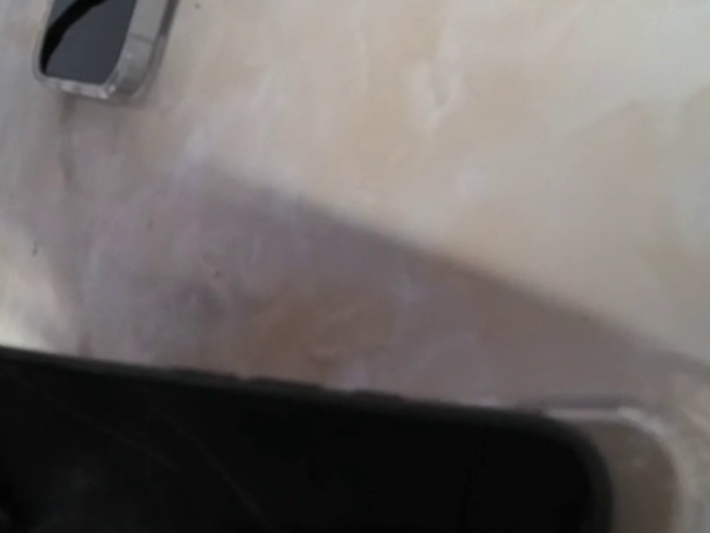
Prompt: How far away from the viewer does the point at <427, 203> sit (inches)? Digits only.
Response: 5.9

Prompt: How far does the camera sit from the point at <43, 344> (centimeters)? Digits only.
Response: 25.5

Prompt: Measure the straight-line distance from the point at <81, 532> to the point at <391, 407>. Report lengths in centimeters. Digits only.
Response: 5.6

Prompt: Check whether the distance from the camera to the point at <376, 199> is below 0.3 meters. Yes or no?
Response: Yes.

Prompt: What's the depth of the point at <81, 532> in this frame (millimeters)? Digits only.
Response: 129

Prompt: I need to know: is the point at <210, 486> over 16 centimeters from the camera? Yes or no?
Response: No.

